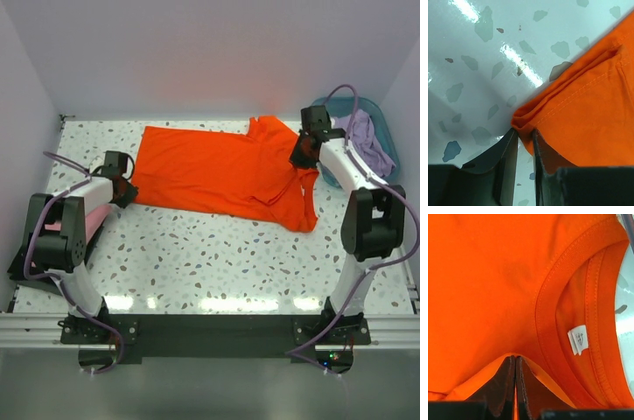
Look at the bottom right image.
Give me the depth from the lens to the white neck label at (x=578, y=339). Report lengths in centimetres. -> Depth: 23.6 centimetres.
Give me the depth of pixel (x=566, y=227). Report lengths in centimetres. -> Depth: 21.5 centimetres.
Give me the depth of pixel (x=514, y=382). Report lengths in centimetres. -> Depth: 10.0 centimetres.
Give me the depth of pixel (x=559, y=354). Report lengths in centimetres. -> Depth: 24.4 centimetres.
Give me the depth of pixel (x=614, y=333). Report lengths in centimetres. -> Depth: 23.7 centimetres.
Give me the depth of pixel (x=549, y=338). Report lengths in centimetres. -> Depth: 24.2 centimetres.
